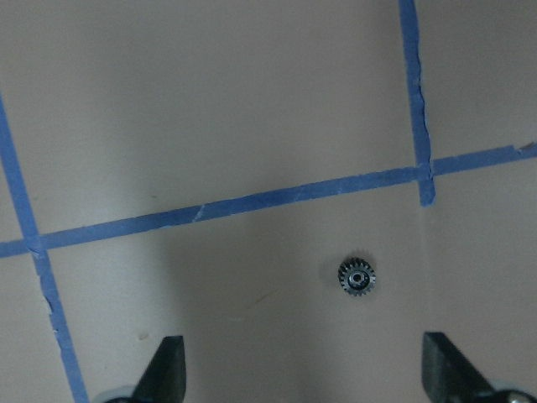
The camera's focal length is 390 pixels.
<question>Teleop here, how wide is the bearing gear so I can set the jaws (inches)? Return JSON.</question>
<answer>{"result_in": 0.9}</answer>
